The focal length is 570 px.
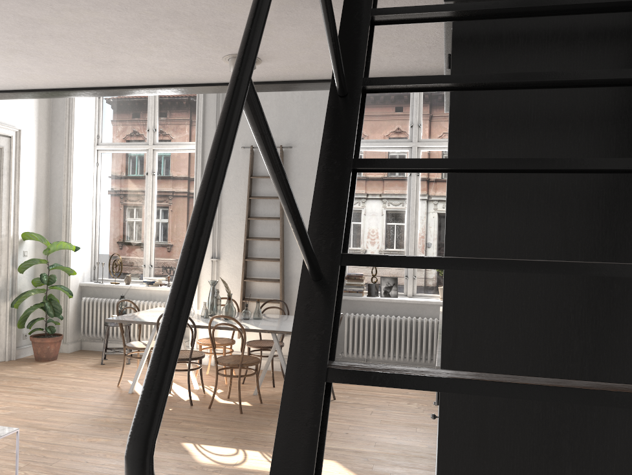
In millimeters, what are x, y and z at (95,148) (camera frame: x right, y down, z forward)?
(-3169, -1273, 8243)

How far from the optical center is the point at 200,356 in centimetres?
568

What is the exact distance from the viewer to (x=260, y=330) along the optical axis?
5.42 m

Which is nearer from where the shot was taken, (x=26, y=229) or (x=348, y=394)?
(x=348, y=394)

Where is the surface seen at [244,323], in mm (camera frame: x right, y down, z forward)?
(-728, 866, 5801)

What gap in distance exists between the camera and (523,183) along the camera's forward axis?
1585 mm

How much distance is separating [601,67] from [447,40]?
0.54 metres

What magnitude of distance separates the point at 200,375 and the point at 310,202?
2.46 m

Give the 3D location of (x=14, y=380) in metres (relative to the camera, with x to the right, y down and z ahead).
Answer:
(-3.31, 1.57, 6.25)

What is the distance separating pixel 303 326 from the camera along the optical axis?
113 cm

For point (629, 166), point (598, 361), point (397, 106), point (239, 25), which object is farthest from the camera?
point (397, 106)

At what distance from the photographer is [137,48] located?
8.33ft

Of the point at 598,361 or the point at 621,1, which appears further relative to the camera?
the point at 598,361

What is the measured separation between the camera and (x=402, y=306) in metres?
7.06

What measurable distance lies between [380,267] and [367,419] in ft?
8.13

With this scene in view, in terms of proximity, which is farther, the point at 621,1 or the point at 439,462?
the point at 439,462

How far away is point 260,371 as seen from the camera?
7.05 metres

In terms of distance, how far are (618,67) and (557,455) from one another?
106cm

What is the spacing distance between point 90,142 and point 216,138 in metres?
8.21

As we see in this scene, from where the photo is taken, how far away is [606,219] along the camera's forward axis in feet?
5.05

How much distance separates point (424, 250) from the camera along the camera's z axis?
23.8ft

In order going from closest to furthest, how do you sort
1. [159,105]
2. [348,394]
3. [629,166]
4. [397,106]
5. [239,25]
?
[629,166] → [239,25] → [348,394] → [397,106] → [159,105]

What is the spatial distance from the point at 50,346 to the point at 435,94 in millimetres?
5783
